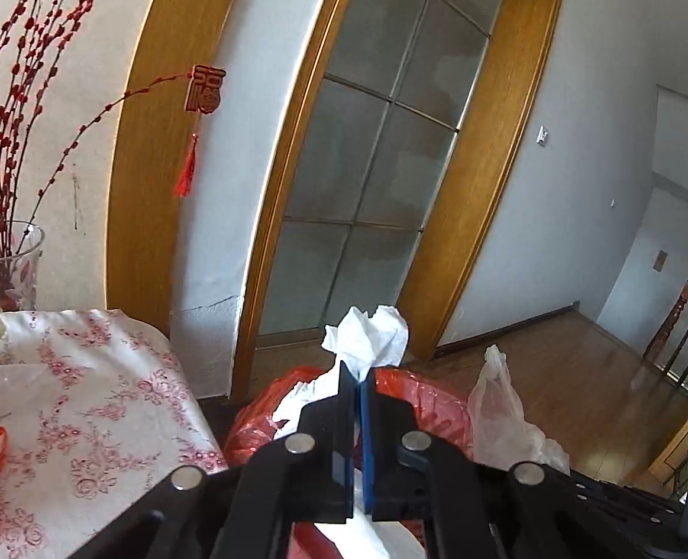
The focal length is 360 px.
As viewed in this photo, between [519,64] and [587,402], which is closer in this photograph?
[519,64]

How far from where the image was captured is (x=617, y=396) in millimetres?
2016

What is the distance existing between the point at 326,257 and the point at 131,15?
1.128 metres

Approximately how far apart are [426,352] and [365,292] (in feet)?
1.365

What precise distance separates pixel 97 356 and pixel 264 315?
44.76 inches

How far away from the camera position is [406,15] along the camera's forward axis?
1.071 m

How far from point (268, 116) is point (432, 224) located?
3.523ft

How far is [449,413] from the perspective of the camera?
0.384 metres

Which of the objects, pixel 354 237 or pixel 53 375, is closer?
pixel 53 375

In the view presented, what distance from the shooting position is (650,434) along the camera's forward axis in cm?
165.2

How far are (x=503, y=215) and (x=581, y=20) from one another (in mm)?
1180

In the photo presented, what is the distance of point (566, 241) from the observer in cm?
221.0

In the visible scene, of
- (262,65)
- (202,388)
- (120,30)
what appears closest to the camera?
(120,30)

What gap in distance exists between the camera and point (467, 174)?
147.4 centimetres

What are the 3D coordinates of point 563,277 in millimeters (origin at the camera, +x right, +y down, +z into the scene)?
(1761, -17, 2546)

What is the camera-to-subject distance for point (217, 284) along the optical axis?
87.6cm

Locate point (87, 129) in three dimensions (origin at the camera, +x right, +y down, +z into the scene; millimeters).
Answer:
(-493, -286, 525)

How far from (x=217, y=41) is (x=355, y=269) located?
1.137 metres

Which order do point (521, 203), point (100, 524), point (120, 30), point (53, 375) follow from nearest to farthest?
1. point (100, 524)
2. point (53, 375)
3. point (120, 30)
4. point (521, 203)

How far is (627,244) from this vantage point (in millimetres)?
3813

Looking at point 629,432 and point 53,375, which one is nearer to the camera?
point 53,375

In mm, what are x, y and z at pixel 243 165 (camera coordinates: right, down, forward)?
(-225, -254, 764)

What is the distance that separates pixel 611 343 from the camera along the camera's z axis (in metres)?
3.050
